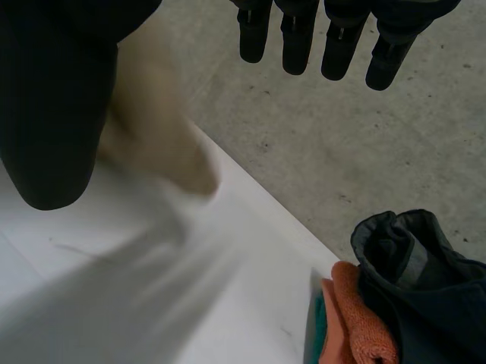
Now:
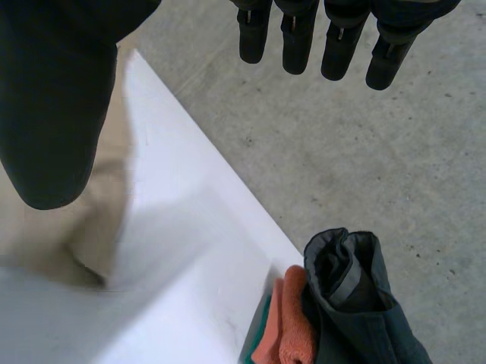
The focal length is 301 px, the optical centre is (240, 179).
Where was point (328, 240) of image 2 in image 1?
[373, 227]
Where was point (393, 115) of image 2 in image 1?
[412, 96]
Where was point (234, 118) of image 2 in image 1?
[246, 125]
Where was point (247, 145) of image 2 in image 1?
[264, 150]
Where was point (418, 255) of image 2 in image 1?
[465, 240]
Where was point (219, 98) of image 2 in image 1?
[228, 108]
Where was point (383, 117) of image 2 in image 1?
[401, 100]
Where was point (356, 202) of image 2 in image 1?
[387, 193]
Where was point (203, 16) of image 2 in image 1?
[203, 30]
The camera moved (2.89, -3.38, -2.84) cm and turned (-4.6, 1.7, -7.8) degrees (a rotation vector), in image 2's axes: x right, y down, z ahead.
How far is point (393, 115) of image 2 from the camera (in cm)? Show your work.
Match in image 1: (412, 96)
Lens distortion: small
Without the rotation = (412, 96) rotated by (4.6, -1.7, 7.8) degrees = (415, 95)
Shift in x = 415 − 393 = 22 px
Pixels from centre = 415 − 240 = 175 px
Depth = (focal length × move right − pixels from centre × move ahead) ÷ shift = (301 × 2.89 − 175 × (-2.84)) ÷ 22 = (869.89 − (-497)) ÷ 22 = 1366.89 ÷ 22 = 62.1 cm
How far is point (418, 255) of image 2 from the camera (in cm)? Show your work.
Match in image 1: (465, 240)
Lens distortion: small
Without the rotation = (465, 240) rotated by (4.6, -1.7, 7.8) degrees = (440, 242)
Shift in x = 440 − 418 = 22 px
Pixels from centre = 440 − 240 = 200 px
Depth = (focal length × move right − pixels from centre × move ahead) ÷ shift = (301 × 2.89 − 200 × (-2.84)) ÷ 22 = (869.89 − (-568)) ÷ 22 = 1437.89 ÷ 22 = 65.4 cm
